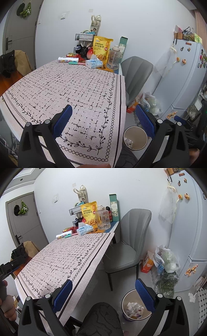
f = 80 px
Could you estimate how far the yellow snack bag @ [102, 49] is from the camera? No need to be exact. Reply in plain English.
Its depth is about 30 inches.
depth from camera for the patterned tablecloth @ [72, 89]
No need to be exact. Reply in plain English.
Approximately 15 inches.
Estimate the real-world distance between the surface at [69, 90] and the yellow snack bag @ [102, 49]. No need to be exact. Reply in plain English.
It comes to 23 inches.
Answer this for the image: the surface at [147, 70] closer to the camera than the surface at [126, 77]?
yes
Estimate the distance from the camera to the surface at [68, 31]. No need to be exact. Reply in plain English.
38 inches.
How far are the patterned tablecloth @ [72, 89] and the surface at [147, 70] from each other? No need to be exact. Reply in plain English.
They're about 28 inches apart.
